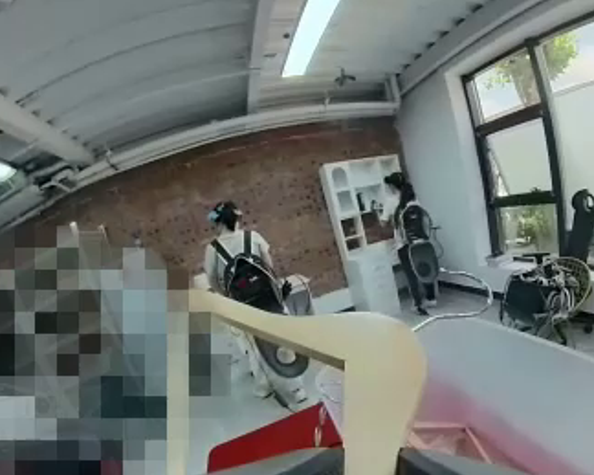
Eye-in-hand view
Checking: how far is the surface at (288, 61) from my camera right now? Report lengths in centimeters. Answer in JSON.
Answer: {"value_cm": 239.8}
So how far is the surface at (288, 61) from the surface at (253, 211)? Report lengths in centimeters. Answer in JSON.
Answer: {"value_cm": 194.6}
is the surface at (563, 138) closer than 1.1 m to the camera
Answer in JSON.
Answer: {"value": false}
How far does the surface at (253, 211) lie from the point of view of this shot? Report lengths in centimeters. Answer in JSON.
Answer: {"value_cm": 388.1}
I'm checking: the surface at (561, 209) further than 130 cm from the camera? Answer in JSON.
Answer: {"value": true}
